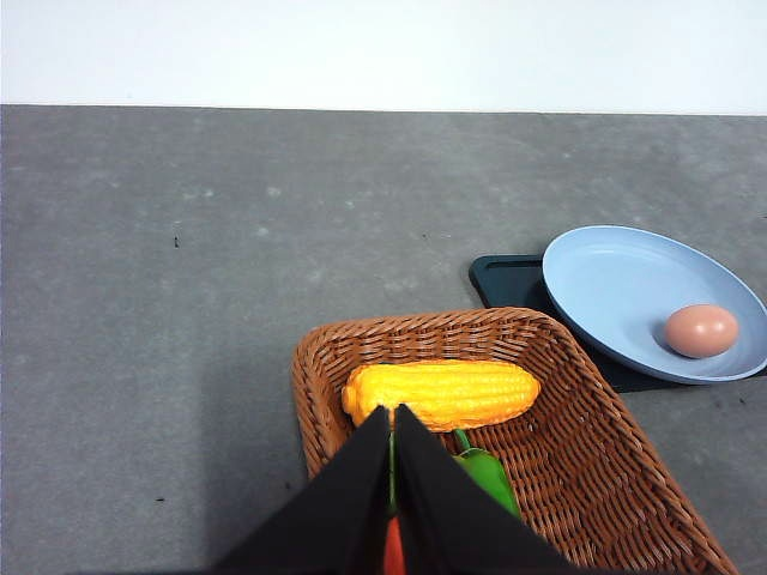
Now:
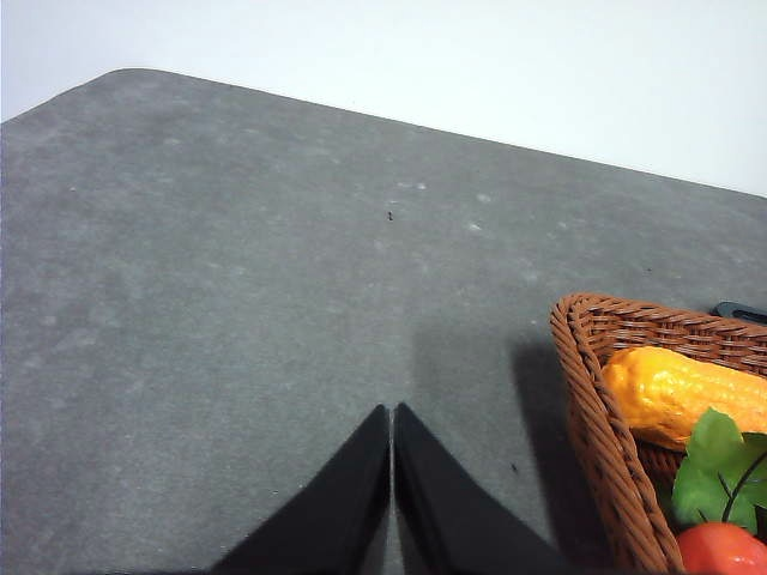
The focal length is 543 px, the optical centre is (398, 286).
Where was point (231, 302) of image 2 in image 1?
[18, 399]
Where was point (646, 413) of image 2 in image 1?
hidden
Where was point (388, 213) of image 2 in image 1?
[174, 239]
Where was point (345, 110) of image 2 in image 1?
[122, 107]
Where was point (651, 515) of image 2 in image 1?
hidden
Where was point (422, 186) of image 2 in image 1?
[210, 192]
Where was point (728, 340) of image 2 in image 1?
[446, 331]
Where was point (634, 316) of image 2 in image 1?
[367, 335]
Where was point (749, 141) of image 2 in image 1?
[519, 67]
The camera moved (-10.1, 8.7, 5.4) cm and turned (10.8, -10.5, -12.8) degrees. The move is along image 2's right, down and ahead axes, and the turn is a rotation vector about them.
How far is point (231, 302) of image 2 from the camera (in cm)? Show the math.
Same point in image 1: (18, 399)
Lens distortion: small
Without the rotation = (18, 399) rotated by (-10.8, 10.5, 12.8) degrees = (114, 419)
Shift in x = 114 − 231 = -117 px
Pixels from centre = 114 − 398 = -284 px
Depth = (focal length × move right − pixels from centre × move ahead) ÷ shift = (543 × (-10.1) − (-284) × 5.4) ÷ (-117) = (-5484.3 − (-1533.6)) ÷ (-117) = -3950.7 ÷ (-117) = 33.8 cm
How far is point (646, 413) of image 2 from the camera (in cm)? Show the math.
Same point in image 1: hidden, so can't triangulate
Depth ≈ 26.4 cm
